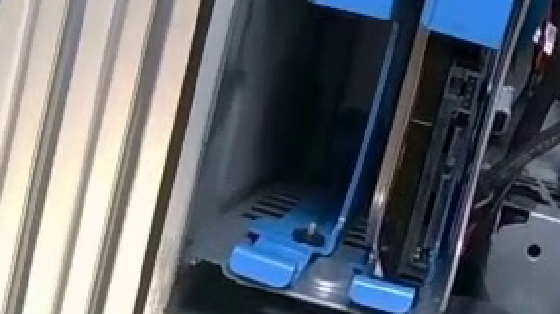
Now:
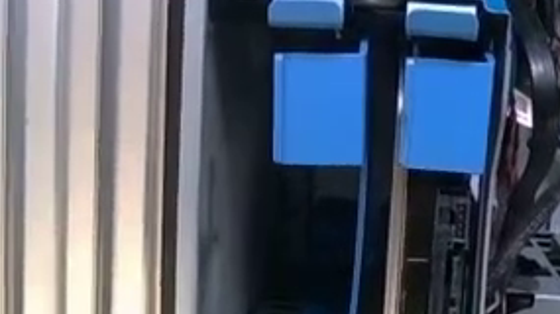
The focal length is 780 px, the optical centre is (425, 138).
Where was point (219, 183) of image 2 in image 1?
[254, 26]
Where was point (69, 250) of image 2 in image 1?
[107, 111]
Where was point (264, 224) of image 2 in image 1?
[289, 105]
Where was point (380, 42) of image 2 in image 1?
out of view
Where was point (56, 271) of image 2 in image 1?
[90, 129]
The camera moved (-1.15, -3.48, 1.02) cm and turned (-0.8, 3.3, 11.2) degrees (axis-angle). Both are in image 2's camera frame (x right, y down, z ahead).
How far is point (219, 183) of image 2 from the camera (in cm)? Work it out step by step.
Same point in image 1: (254, 26)
Lens distortion: small
Without the rotation = (254, 26) rotated by (0.8, -3.3, -11.2) degrees = (186, 54)
Disparity in y = 54 − 183 = -129 px
Pixels from centre = 54 − 138 = -84 px
Depth = (focal length × move down − pixels from centre × move ahead) / disparity = (780 × (-3.48) − (-84) × 1.02) / (-129) = (-2714.4 − (-85.68)) / (-129) = -2628.72 / (-129) = 20.4 cm
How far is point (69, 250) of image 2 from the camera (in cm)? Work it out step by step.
Same point in image 1: (107, 111)
Lens distortion: small
Without the rotation = (107, 111) rotated by (0.8, -3.3, -11.2) degrees = (53, 168)
Disparity in y = 168 − 250 = -82 px
Pixels from centre = 168 − 138 = 30 px
Depth = (focal length × move down − pixels from centre × move ahead) / disparity = (780 × (-3.48) − 30 × 1.02) / (-82) = (-2714.4 − 30.6) / (-82) = -2745 / (-82) = 33.5 cm
